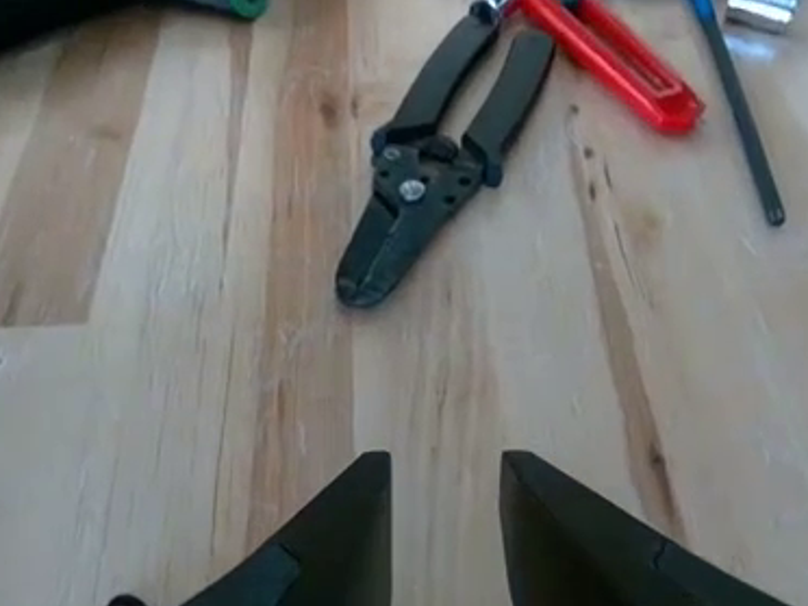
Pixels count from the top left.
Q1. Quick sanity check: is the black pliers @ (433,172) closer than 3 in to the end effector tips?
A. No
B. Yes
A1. A.

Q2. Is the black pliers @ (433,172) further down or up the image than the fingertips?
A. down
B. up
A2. B.

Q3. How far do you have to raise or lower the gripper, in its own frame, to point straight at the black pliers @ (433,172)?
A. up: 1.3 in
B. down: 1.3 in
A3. A.

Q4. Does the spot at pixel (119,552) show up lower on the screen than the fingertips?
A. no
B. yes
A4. B.

